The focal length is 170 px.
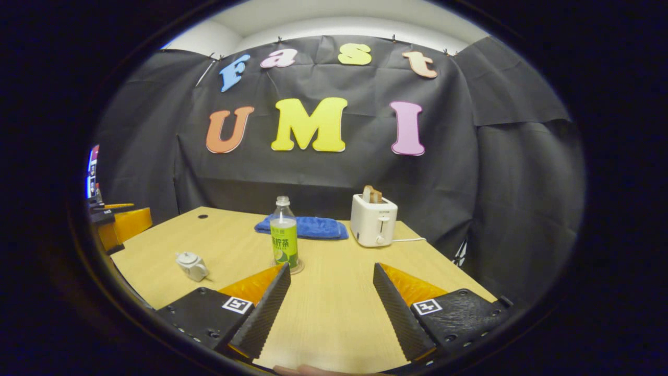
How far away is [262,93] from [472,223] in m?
1.392

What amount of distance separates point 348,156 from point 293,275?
1.896 feet

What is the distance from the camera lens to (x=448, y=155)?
0.660m

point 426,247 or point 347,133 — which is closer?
point 426,247

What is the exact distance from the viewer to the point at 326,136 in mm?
726

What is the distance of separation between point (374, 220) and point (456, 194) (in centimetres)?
51.6

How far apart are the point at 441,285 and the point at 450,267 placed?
10.0 centimetres

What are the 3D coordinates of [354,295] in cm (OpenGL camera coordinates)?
(4.0, -25.1, -29.4)

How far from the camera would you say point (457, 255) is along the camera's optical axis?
2.214ft

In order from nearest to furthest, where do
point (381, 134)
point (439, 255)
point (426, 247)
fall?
point (439, 255) < point (426, 247) < point (381, 134)

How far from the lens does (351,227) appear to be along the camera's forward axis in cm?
67.1

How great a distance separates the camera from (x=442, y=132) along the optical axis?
649 mm

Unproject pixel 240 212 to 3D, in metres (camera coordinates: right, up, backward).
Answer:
(-0.509, -0.123, -0.793)

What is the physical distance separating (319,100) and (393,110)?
365 mm

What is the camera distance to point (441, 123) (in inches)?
25.35

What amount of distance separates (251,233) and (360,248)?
40.8 cm

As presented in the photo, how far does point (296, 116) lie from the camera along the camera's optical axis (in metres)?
0.725

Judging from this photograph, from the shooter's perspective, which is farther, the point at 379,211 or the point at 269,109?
the point at 269,109

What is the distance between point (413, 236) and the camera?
605mm

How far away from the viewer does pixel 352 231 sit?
2.140ft

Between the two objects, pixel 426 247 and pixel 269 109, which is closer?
pixel 426 247

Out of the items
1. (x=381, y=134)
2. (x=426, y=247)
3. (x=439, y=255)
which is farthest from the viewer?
(x=381, y=134)

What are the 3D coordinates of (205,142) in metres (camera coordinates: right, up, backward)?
(-0.801, 0.350, -0.760)
